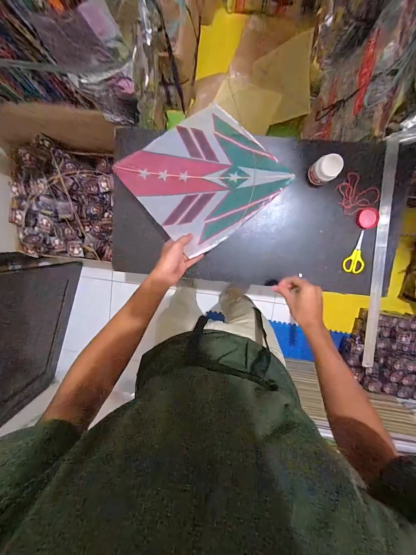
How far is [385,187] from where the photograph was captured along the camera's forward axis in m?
0.632

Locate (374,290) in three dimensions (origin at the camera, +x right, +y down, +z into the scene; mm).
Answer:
(461, 35, 664)

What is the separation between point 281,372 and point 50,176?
1.044 m

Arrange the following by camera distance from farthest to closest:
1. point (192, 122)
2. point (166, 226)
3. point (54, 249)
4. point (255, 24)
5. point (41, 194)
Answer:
1. point (255, 24)
2. point (54, 249)
3. point (41, 194)
4. point (192, 122)
5. point (166, 226)

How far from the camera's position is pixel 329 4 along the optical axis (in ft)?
3.060

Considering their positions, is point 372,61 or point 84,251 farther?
point 84,251

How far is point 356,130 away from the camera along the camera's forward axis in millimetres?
716

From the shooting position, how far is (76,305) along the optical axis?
5.035 ft

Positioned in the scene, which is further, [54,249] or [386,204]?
[54,249]

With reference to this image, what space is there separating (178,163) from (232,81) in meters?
0.947

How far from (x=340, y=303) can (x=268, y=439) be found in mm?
1347

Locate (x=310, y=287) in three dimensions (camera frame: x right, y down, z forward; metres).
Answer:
(0.221, 0.021, 0.516)

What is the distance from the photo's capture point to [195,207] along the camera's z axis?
59.7 cm

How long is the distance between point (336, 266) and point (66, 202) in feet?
3.239

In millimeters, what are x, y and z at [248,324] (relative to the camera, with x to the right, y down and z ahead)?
(105, 122, 621)

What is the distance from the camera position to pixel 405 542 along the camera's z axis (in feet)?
0.564

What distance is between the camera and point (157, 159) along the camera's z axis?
63.1cm

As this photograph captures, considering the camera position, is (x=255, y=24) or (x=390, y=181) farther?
(x=255, y=24)

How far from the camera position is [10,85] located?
58.5cm

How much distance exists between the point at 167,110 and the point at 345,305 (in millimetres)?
1445

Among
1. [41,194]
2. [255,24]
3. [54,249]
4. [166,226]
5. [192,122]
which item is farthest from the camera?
[255,24]

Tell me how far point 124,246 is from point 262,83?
1157mm

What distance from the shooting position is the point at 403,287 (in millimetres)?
1334
